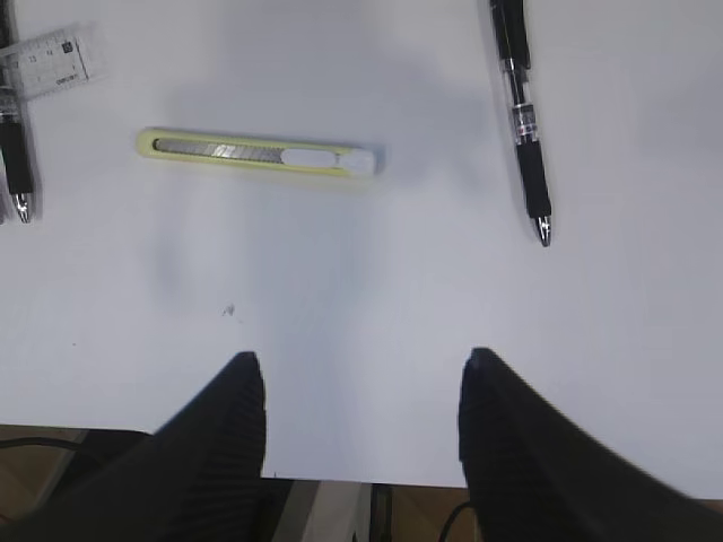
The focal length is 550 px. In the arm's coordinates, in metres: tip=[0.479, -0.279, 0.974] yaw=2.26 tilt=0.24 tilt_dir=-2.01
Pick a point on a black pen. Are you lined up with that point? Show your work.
Black pen: at (14, 146)
Going straight down, the gripper lands at: (386, 227)
Gap right in the picture ≈ -0.199 m
Gap up in the picture ≈ 0.041 m
Picture right, in the arm's axes = (cos(yaw), sin(yaw)) = (cos(2.26), sin(2.26)) = (-0.636, 0.772)
Picture up, in the arm's axes = (-sin(yaw), cos(yaw)) = (-0.772, -0.636)
Move = gap right * picture right + gap up * picture up = -0.199 * (-0.636, 0.772) + 0.041 * (-0.772, -0.636) = (0.095, -0.180) m
Target = tip + move = (0.479, -0.279) + (0.095, -0.180) = (0.574, -0.459) m
Distance to move = sqrt(0.095^2 + (-0.180)^2) = 0.204 m
Lined up (within 0.02 m)? 0.204 >= 0.02, so no
